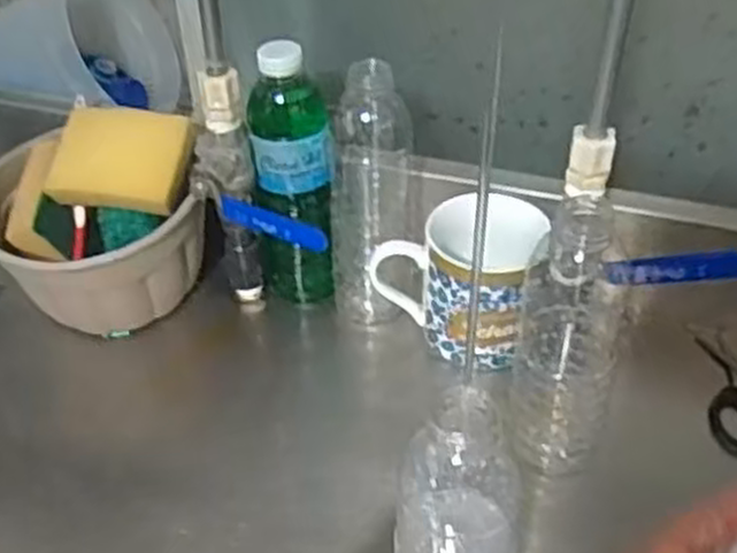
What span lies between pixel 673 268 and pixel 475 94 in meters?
0.28

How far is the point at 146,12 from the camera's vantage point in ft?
2.80

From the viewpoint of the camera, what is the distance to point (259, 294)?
2.453ft

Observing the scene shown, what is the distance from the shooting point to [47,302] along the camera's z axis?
0.70m

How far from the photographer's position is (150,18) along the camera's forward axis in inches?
33.77

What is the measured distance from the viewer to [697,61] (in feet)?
2.22

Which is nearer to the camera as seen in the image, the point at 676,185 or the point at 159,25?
the point at 676,185

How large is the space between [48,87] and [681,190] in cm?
54.2

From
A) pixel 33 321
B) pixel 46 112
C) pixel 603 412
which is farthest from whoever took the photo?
pixel 46 112

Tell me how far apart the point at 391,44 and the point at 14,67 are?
330 millimetres

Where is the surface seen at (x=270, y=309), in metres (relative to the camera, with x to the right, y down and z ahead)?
(-0.082, 0.028, 0.766)

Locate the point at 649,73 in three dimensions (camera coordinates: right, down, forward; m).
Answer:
(0.211, -0.153, 0.697)

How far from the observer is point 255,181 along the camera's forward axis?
67.0 cm

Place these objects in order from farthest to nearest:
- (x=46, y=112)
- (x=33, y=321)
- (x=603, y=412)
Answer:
(x=46, y=112), (x=33, y=321), (x=603, y=412)

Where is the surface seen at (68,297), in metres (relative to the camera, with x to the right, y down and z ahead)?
(-0.229, 0.016, 0.695)

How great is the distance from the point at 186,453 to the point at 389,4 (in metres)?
0.42

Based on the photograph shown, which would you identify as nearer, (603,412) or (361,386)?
(603,412)

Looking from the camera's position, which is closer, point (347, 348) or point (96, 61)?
point (347, 348)

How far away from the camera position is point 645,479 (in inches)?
24.73

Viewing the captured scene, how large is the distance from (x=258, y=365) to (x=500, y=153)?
0.27 m

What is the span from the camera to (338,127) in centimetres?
64.4

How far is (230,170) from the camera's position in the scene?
0.65 meters

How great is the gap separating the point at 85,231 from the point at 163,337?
4.31 inches
